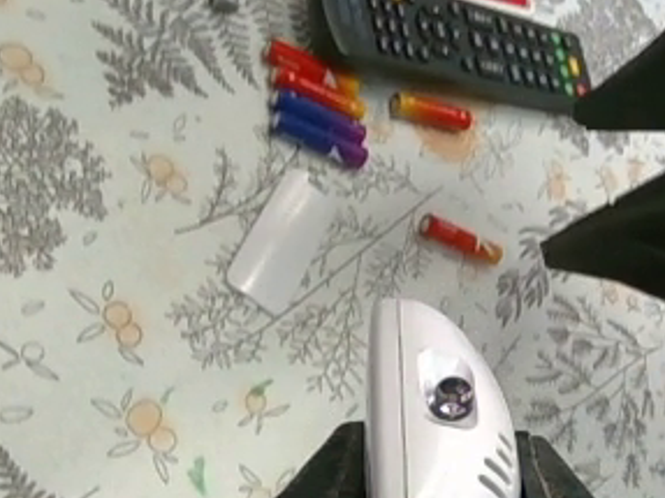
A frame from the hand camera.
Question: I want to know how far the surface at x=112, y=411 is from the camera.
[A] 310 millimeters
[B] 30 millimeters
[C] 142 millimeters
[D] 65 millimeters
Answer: [A] 310 millimeters

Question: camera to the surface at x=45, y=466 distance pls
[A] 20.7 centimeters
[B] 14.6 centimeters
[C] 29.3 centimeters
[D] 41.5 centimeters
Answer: [C] 29.3 centimeters

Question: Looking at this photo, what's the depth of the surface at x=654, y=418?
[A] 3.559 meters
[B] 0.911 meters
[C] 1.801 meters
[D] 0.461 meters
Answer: [D] 0.461 meters

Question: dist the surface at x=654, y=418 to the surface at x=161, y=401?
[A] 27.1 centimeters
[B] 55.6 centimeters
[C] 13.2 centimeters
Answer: [A] 27.1 centimeters

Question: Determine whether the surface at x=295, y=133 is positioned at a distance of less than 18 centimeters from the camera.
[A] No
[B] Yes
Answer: [A] No

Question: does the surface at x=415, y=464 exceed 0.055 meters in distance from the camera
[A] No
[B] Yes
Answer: [B] Yes

